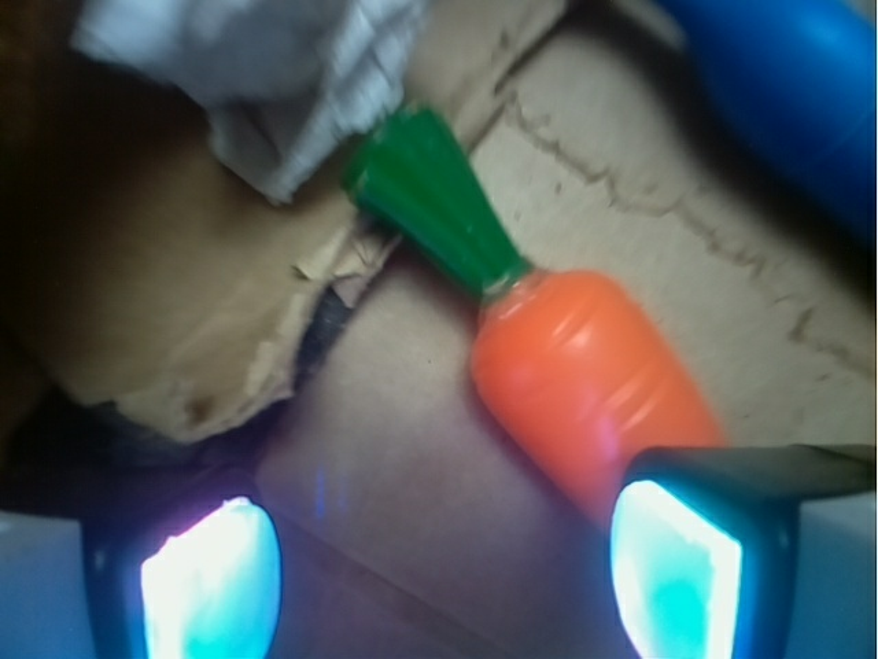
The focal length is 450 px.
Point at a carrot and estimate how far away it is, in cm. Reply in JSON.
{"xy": [574, 371], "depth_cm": 6.5}
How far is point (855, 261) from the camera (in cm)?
8.3
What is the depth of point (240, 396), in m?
0.059
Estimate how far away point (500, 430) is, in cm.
8.5
